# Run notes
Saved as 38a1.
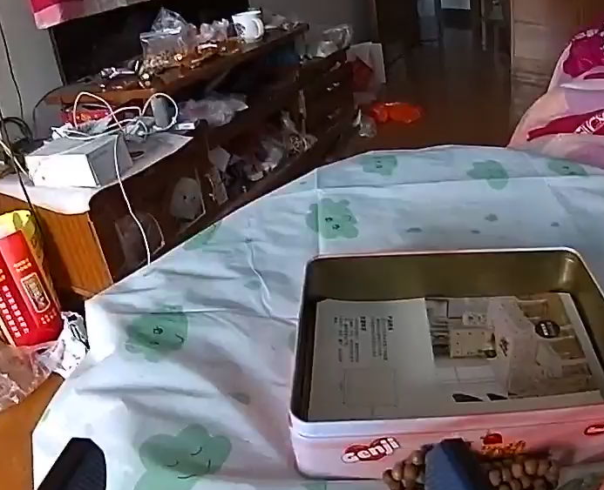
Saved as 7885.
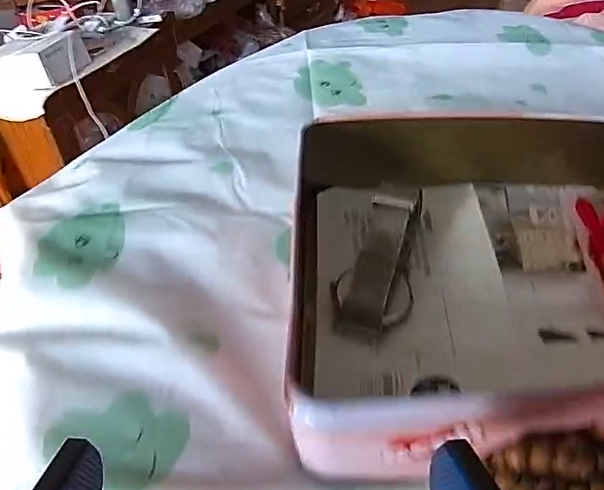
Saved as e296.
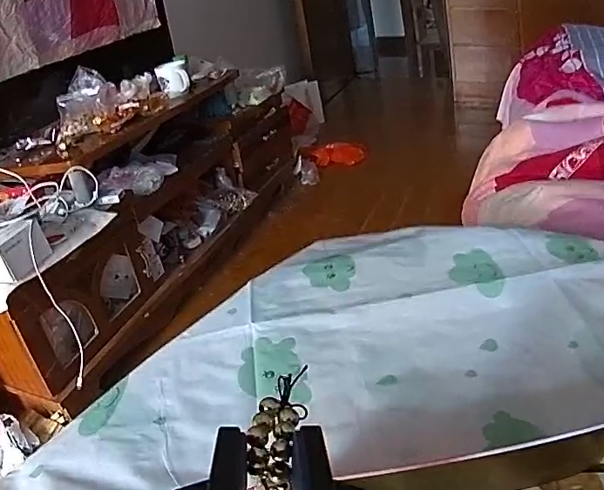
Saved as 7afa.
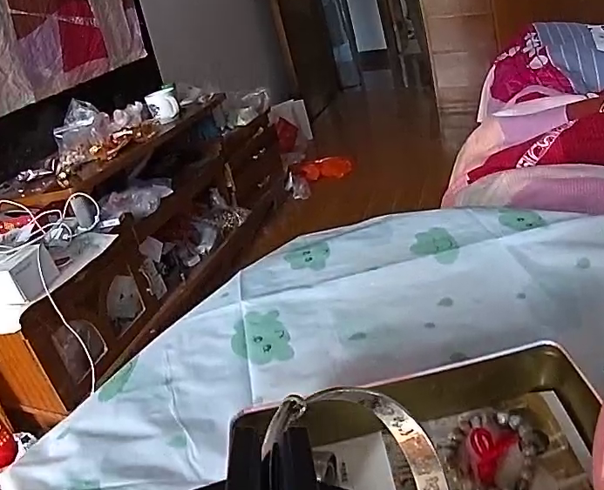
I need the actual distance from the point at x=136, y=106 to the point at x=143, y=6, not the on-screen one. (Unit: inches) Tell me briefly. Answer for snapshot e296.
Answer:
Roughly 23.0 inches in a straight line.
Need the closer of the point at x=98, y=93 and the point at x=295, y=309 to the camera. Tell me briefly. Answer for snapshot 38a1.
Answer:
The nearer one is the point at x=295, y=309.
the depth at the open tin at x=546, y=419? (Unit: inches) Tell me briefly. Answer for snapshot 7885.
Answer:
It's 5.2 inches away.
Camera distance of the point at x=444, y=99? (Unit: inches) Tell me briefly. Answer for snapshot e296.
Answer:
The camera is 127.8 inches from the point at x=444, y=99.
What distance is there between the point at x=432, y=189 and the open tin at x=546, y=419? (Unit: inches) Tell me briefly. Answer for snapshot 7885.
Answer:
approx 5.9 inches
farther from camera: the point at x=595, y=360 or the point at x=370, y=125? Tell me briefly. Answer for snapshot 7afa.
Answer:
The point at x=370, y=125, it's more distant.
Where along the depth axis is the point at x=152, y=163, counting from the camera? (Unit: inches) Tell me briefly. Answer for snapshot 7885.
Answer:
About 11.4 inches.
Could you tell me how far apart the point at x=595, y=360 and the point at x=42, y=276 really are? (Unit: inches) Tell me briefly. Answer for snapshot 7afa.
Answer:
Straight line: 40.0 inches.
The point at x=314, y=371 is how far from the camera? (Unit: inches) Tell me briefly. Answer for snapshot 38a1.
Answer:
That's 13.1 inches.
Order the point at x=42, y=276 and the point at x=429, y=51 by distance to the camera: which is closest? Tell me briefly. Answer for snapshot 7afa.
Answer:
The point at x=42, y=276 is in front.
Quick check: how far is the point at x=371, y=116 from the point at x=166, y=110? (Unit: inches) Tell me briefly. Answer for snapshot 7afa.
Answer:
Around 81.6 inches.
